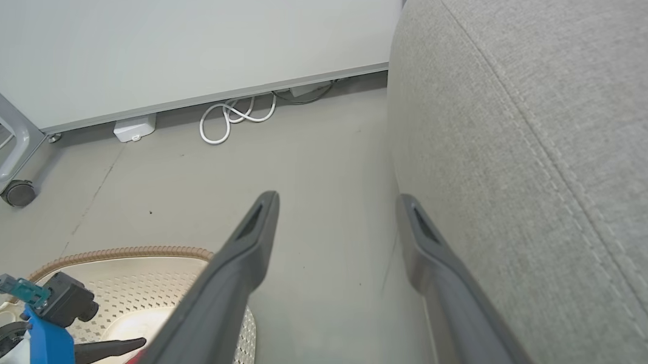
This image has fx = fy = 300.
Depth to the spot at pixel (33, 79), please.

0.654 m

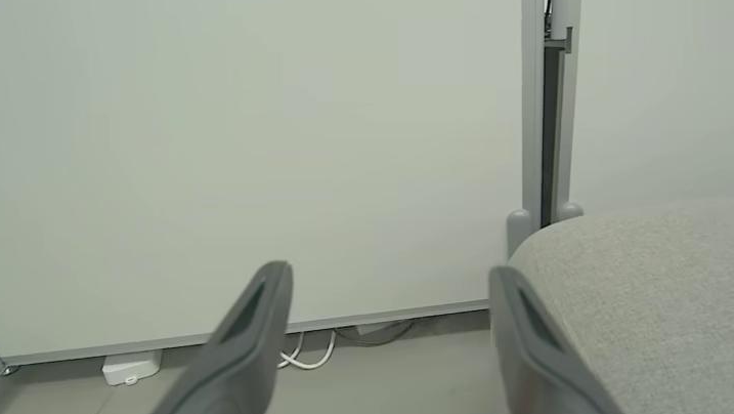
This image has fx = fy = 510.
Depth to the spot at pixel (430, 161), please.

0.743 m

